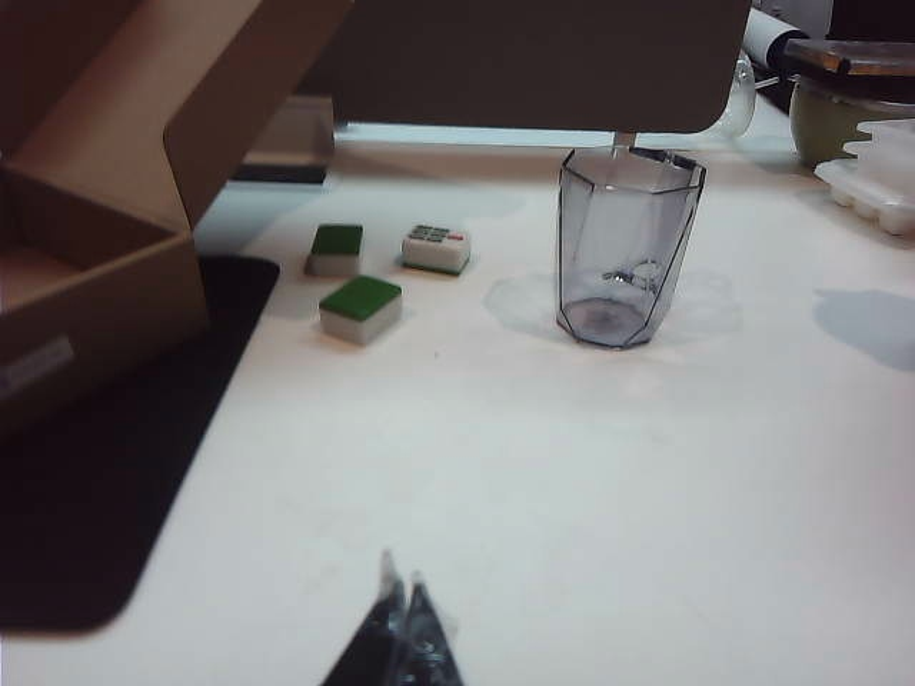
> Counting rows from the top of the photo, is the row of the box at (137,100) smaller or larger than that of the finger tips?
smaller
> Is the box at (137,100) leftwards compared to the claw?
yes
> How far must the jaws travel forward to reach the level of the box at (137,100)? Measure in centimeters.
38.5 cm
